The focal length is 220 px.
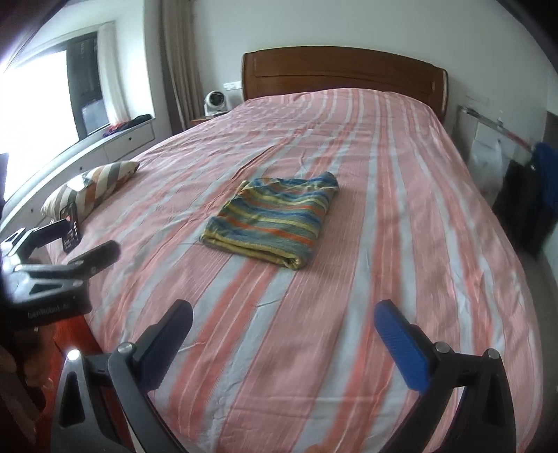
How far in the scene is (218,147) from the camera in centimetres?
72.8

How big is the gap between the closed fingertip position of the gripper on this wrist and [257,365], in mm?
127

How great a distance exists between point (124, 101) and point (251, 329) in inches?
118.49

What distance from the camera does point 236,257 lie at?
0.318 meters

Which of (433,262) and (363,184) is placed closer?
(433,262)

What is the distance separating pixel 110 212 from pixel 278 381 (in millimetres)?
574

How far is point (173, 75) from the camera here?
5.290 ft

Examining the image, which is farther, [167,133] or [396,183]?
[167,133]

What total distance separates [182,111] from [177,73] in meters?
0.499

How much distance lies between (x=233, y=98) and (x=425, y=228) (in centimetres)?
227.4

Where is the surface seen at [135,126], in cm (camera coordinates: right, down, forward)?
(-149.7, -113.0, 157.8)

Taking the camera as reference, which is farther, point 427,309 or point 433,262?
point 433,262

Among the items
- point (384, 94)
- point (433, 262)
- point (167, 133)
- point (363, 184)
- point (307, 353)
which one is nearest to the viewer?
point (307, 353)

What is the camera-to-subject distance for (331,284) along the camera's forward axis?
0.275 meters

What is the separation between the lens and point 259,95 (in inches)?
64.47

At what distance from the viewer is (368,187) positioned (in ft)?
1.544

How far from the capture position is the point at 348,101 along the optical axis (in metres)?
1.143

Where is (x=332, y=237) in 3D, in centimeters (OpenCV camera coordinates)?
(8.4, 0.0, 34.6)

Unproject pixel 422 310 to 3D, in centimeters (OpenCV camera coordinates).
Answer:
(19.4, 10.1, 23.7)

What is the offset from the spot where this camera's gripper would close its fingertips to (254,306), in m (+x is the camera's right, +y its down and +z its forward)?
(-0.035, 0.049, 0.126)

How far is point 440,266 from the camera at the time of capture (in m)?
0.286

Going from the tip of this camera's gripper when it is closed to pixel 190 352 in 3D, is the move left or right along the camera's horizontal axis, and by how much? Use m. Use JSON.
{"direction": "left", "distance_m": 0.108}

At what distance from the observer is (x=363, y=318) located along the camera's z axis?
0.232m

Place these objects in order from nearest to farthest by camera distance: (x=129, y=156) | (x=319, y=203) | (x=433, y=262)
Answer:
(x=433, y=262), (x=319, y=203), (x=129, y=156)

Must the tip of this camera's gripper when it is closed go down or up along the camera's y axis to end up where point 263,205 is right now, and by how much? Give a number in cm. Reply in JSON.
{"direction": "up", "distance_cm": 10.0}

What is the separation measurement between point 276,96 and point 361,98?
0.720m

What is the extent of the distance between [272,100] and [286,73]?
11.93 inches
